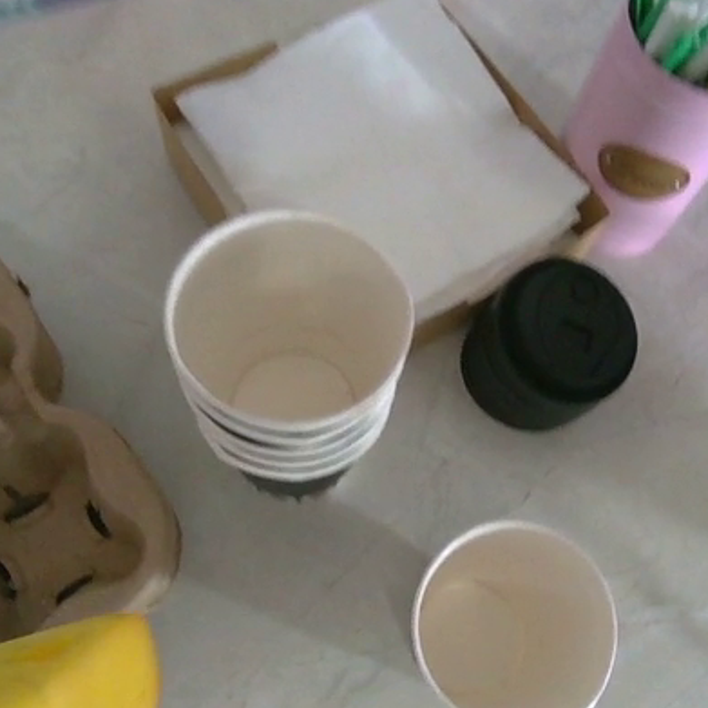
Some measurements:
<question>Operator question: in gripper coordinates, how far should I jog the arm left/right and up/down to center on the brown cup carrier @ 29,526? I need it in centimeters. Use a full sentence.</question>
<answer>To center the brown cup carrier @ 29,526 on the tool axis, the gripper moves 20.5 centimeters to the left and 13.7 centimeters down.</answer>
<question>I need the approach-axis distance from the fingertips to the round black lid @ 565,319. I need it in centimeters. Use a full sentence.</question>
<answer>Looking down the gripper's axis, the fingertips are behind the round black lid @ 565,319 by 30.2 centimeters.</answer>
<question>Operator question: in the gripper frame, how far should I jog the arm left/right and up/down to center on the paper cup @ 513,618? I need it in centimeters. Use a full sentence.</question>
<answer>In the gripper frame, pointing the fingers straight at the paper cup @ 513,618 calls for a shift of 3.2 centimeters to the right and 22.5 centimeters down.</answer>
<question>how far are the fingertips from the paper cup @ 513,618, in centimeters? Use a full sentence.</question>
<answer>The paper cup @ 513,618 sits 32.9 centimeters from the gripper's fingertips.</answer>
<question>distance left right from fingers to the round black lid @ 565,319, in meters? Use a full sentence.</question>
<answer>With respect to the gripper tips, the lateral displacement of the round black lid @ 565,319 is 0.060 meters to the right.</answer>
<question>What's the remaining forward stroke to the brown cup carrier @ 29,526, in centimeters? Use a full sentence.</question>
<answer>Along the gripper's pointing direction, the brown cup carrier @ 29,526 lies ahead of the fingertips by 20.6 centimeters.</answer>
